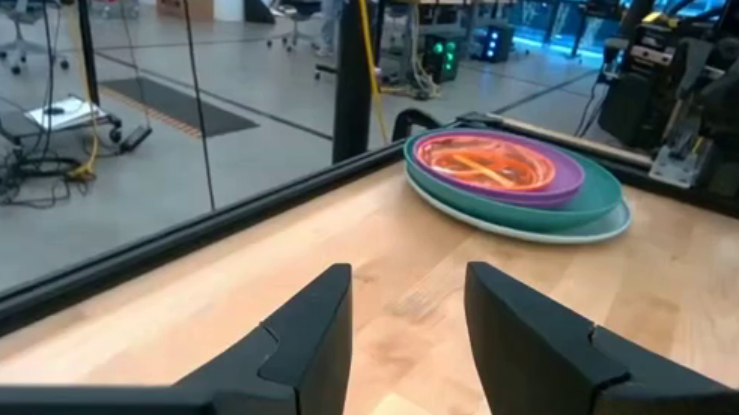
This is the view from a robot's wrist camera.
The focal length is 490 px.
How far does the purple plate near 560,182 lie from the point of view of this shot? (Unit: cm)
54.0 cm

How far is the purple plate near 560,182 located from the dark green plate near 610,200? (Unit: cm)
5.4 cm

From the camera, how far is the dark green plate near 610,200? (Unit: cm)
52.9 cm

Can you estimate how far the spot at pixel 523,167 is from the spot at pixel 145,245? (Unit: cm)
42.3 cm

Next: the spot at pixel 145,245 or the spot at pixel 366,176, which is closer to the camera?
The spot at pixel 145,245

